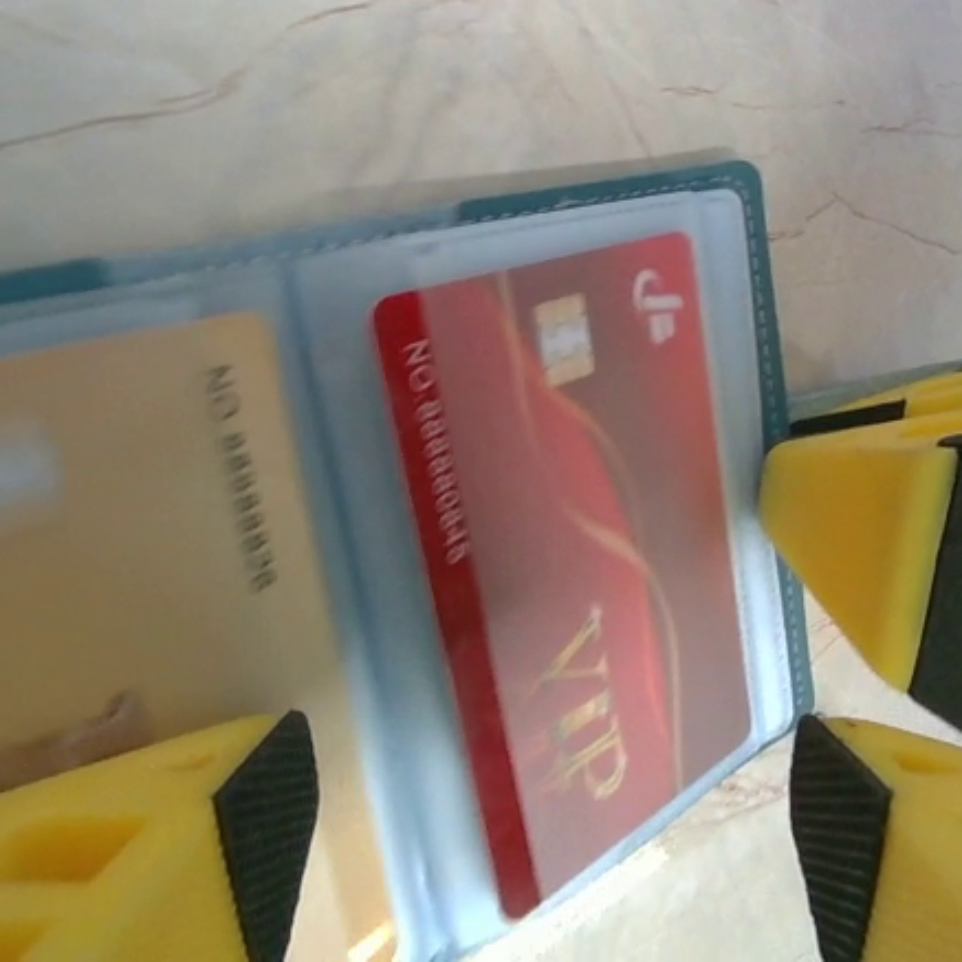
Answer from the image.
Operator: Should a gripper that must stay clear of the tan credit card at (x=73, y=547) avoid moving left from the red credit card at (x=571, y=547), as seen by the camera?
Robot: Yes.
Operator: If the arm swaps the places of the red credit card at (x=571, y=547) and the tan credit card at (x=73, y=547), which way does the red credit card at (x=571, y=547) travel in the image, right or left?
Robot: Left.
